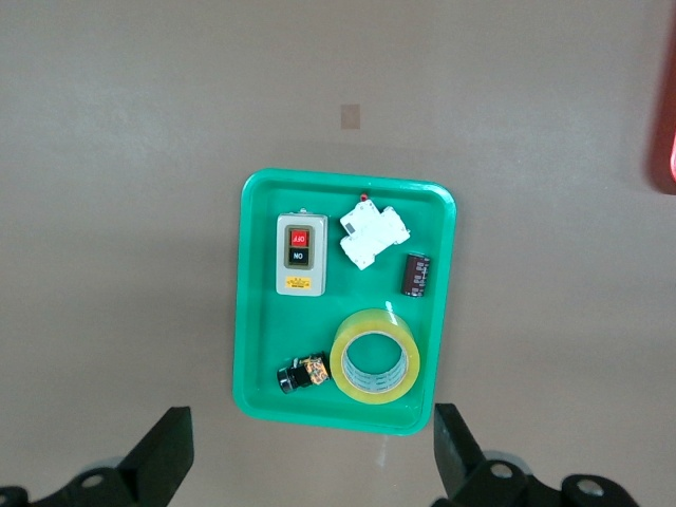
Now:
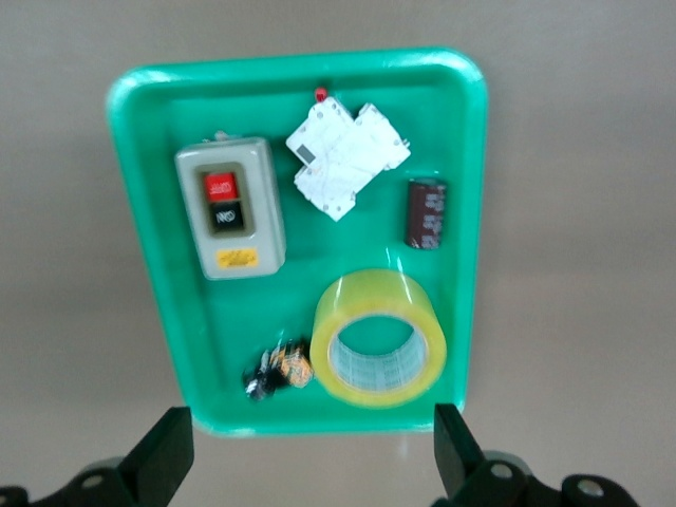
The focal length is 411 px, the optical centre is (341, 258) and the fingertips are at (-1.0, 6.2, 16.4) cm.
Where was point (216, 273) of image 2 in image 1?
[283, 290]
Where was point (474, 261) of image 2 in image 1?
[443, 308]
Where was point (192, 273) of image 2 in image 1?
[261, 294]
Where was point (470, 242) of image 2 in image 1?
[441, 296]
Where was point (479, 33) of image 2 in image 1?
[455, 178]
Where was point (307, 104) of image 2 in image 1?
[355, 201]
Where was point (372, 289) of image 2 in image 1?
[376, 316]
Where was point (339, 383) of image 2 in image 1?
[346, 380]
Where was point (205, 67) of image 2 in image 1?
[302, 173]
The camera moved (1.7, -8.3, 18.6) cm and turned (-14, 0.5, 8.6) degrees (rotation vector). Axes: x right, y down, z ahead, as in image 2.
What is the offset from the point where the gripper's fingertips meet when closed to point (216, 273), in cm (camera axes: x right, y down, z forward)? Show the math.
Match in image 1: (283, 290)
Lens distortion: small
Without the rotation = (283, 290) rotated by (14, -0.5, -8.6) degrees = (277, 198)
Parallax in y = 198 - 273 = -75 px
Pixels from centre = 198 - 258 = -60 px
Depth = (focal length · move down - pixels from centre · move ahead) / parallax = (411 · (-8.3) - (-60) · 18.6) / (-75) = (-3411.3 - (-1116)) / (-75) = -2295.3 / (-75) = 30.6 cm
Right of the camera = (x - centre x) · depth / focal length = (216 - 341) · 30.6 / 411 = -9.3 cm
Down from the camera = (y - centre y) · depth / focal length = (273 - 258) · 30.6 / 411 = 1.1 cm
From the fingertips = (right, down, depth) - fingertips = (-9.3, 1.1, 30.6) - (-1.0, 6.2, 16.4) = (-8.3, -5.1, 14.2) cm
Between the fingers? no
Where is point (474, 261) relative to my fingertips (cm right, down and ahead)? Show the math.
Match in image 1: (443, 308)
Lens distortion: small
Without the rotation = (443, 308) rotated by (14, -0.5, -8.6) degrees = (438, 192)
Parallax in y = 192 - 261 = -69 px
Pixels from centre = 192 - 258 = -66 px
Depth = (focal length · move down - pixels from centre · move ahead) / parallax = (411 · (-8.3) - (-66) · 18.6) / (-69) = (-3411.3 - (-1227.6)) / (-69) = -2183.7 / (-69) = 31.6 cm
Right of the camera = (x - centre x) · depth / focal length = (474 - 341) · 31.6 / 411 = 10.2 cm
Down from the camera = (y - centre y) · depth / focal length = (261 - 258) · 31.6 / 411 = 0.2 cm
From the fingertips = (right, down, depth) - fingertips = (10.2, 0.2, 31.6) - (-1.0, 6.2, 16.4) = (11.2, -6.0, 15.2) cm
Between the fingers? no
